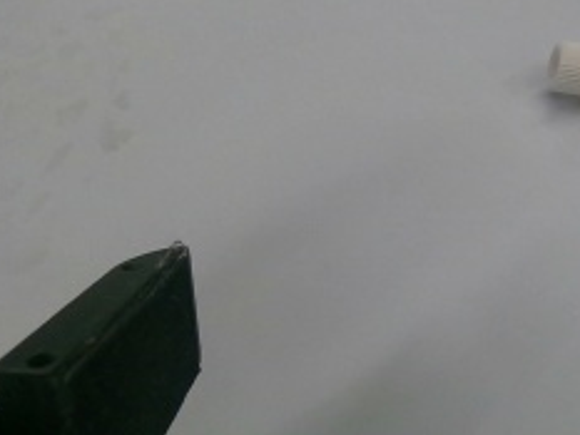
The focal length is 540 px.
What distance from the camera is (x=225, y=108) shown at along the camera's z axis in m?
0.221

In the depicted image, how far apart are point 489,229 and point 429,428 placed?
0.208 feet

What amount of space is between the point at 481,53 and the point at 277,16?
9.5 cm

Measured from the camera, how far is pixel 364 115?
0.202 metres

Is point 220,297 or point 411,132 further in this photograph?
point 411,132

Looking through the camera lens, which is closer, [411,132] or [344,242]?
[344,242]

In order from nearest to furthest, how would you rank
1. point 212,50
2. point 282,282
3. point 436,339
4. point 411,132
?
point 436,339, point 282,282, point 411,132, point 212,50

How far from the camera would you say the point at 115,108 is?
23.5 cm

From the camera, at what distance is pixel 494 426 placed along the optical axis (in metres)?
0.126

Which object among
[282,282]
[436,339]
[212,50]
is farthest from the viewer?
[212,50]

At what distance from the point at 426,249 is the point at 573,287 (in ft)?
0.144

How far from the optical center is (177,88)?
0.235 meters

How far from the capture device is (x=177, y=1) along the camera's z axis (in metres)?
0.275

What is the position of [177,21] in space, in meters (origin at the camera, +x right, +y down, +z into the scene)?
(-0.050, -0.091, 0.265)

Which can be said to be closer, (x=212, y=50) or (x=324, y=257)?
(x=324, y=257)

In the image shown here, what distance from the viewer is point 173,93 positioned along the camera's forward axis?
233 millimetres

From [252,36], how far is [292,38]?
1.9cm

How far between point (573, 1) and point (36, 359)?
23.6 cm

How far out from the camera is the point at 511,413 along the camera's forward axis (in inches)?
5.00

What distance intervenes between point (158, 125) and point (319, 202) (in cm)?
8.0

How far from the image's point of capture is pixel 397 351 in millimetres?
144

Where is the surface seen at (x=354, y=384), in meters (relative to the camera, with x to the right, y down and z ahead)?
(0.017, 0.045, 0.142)

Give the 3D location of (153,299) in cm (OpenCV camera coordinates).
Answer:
(-1.9, 1.2, 8.0)
